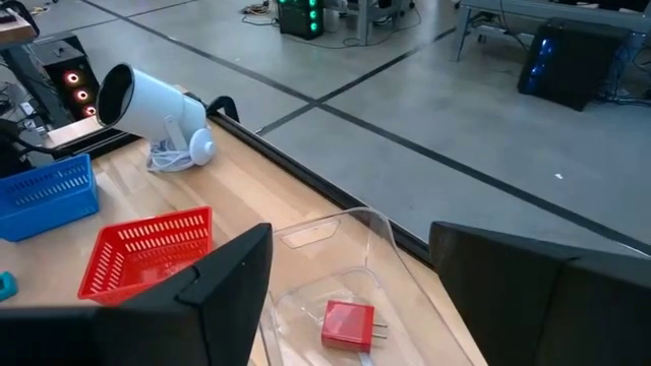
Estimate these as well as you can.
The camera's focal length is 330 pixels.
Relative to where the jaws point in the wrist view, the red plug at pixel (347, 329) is 0.229 meters down.
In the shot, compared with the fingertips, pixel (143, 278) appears lower.
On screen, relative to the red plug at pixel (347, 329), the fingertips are higher.
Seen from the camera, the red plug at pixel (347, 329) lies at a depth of 0.368 meters.
